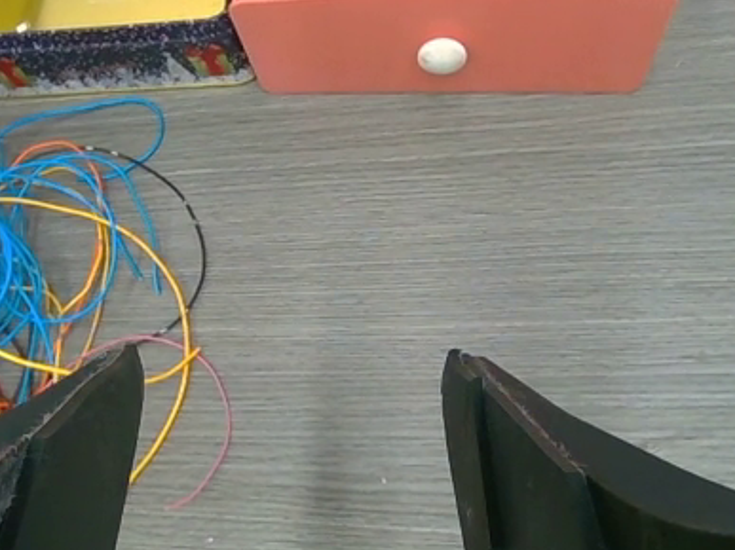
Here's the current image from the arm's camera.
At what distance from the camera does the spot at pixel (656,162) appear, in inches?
13.6
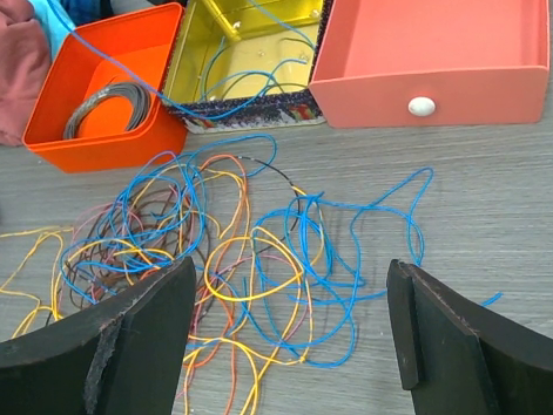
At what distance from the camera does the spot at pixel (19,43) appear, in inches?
22.7
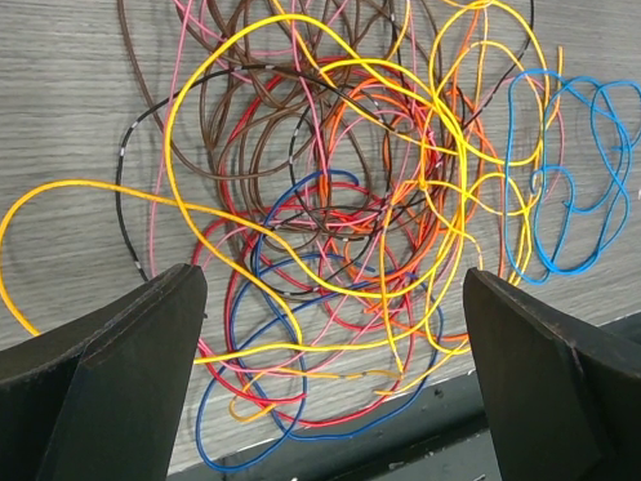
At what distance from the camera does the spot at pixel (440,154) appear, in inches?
10.6
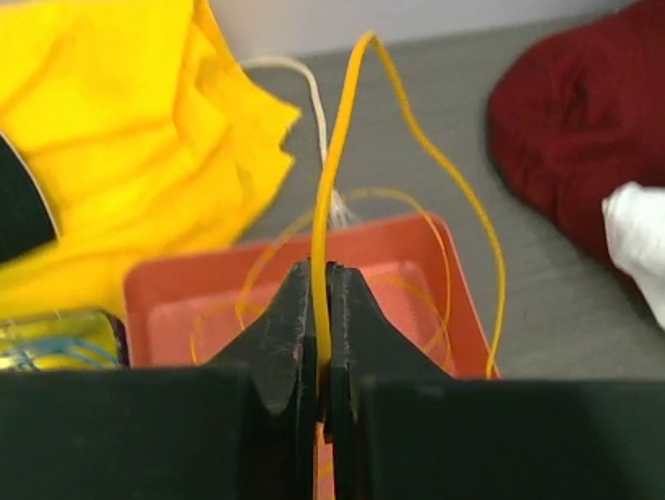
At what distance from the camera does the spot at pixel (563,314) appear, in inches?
16.2
